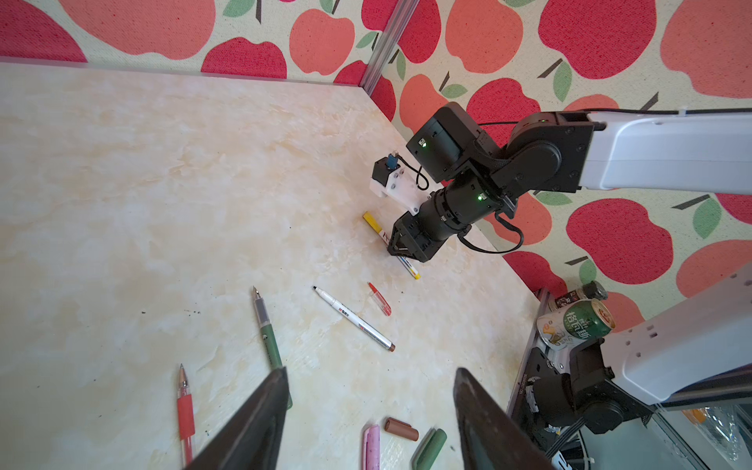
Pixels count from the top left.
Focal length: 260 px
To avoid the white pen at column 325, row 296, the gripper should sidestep right.
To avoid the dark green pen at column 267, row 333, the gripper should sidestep right.
